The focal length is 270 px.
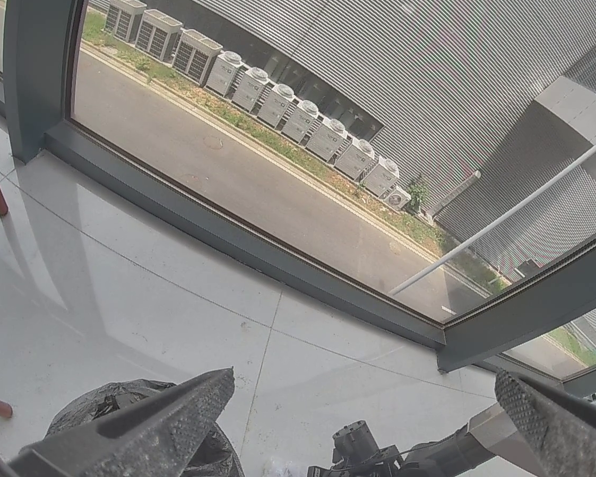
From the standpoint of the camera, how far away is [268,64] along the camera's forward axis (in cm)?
47.4

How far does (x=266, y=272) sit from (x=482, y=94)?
26.13 inches

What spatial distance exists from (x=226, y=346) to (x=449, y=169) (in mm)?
634

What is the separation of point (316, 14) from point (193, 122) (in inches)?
13.90

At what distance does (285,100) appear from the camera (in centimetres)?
51.6

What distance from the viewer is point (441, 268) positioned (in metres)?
0.731

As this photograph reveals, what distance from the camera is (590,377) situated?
1.072 m

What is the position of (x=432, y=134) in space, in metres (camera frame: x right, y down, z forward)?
(0.261, -0.211, 0.485)

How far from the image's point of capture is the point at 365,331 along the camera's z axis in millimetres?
824

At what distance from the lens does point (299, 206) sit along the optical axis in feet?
2.248

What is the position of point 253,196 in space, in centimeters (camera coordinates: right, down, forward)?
(-11.1, -10.5, 69.1)

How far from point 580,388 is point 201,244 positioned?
7.856 ft

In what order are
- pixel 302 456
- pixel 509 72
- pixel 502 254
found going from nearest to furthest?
pixel 509 72 < pixel 302 456 < pixel 502 254

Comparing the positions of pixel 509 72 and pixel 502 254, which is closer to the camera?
pixel 509 72

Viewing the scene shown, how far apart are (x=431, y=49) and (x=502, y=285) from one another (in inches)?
28.95

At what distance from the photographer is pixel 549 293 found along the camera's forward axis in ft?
1.961

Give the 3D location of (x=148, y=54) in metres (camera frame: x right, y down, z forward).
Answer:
(-0.331, -0.379, 0.496)

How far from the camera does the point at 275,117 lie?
551 millimetres

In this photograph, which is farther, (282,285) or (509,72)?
(282,285)

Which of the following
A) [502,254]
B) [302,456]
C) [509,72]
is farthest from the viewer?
[502,254]

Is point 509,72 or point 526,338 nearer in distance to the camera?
point 509,72

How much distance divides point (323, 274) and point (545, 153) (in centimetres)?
65.5

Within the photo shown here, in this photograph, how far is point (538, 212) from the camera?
1.719ft
